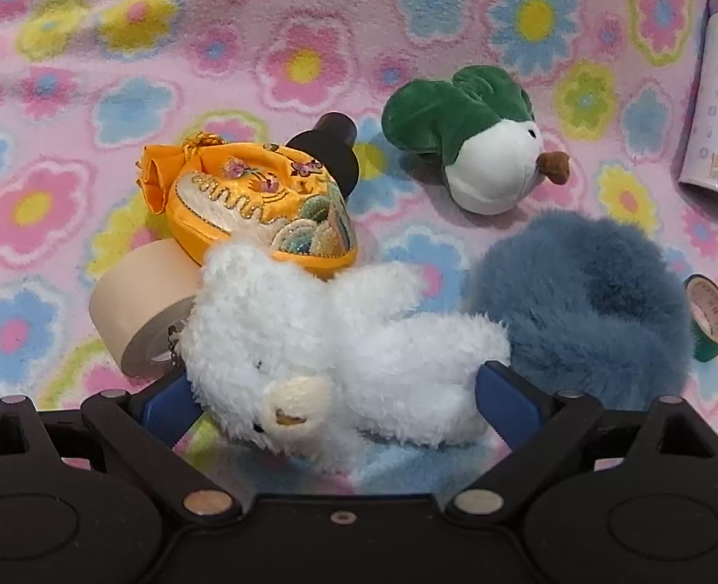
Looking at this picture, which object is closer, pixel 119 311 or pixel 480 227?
pixel 119 311

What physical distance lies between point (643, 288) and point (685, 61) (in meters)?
0.226

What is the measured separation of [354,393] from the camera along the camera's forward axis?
13.1cm

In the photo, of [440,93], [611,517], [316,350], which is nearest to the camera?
[611,517]

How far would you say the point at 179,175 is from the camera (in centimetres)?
15.1

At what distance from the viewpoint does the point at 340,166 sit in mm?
199

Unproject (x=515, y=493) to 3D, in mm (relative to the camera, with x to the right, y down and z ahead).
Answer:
(24, 32, 64)

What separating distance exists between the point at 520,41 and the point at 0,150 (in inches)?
12.75

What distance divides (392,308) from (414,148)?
0.104 meters

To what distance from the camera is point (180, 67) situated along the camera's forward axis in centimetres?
24.3

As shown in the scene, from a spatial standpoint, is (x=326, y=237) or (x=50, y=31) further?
(x=50, y=31)

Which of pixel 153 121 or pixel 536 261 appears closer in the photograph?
pixel 536 261

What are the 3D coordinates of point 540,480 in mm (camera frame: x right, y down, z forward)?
(30, 31, 67)

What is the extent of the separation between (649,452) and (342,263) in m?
0.106

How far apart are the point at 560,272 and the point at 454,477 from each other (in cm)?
8.7

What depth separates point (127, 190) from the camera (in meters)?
0.200

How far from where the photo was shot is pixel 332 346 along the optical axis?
0.129 meters

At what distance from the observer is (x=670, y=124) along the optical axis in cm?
27.1

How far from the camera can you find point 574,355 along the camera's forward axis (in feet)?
0.475

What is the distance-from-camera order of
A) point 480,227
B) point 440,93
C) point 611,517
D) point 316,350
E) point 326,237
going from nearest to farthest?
point 611,517
point 316,350
point 326,237
point 440,93
point 480,227

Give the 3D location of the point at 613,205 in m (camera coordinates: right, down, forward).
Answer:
(0.162, -0.052, 0.256)

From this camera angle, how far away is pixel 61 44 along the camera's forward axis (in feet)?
0.705

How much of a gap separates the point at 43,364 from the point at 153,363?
0.185 feet
